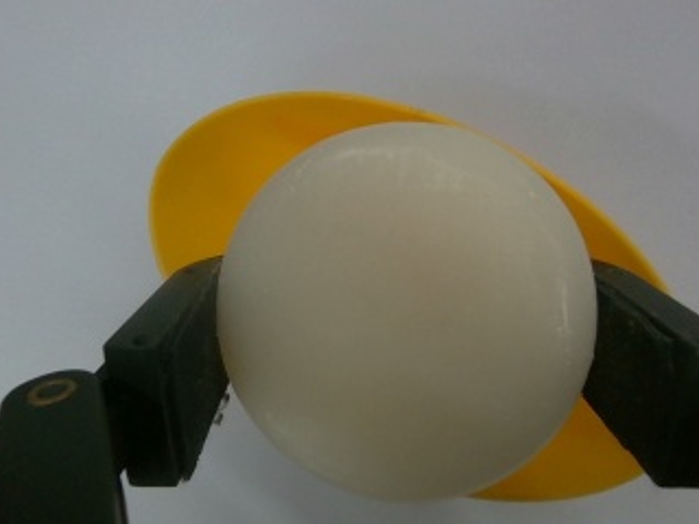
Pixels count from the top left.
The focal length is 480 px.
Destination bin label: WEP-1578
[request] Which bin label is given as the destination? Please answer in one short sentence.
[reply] The destination bin label is WEP-1578.
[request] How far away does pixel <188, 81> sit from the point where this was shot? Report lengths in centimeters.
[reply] The camera sees pixel <188, 81> at a depth of 17.9 centimeters.
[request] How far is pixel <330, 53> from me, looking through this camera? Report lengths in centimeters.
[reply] The z-distance from the camera to pixel <330, 53> is 16.5 centimeters.
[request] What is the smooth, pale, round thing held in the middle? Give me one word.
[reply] Ball
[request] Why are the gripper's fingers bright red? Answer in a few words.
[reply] They're not red; they're black.
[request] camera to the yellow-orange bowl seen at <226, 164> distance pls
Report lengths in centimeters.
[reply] The range from the camera to the yellow-orange bowl seen at <226, 164> is 12.2 centimeters.
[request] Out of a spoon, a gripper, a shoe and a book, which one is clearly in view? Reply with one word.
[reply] Gripper
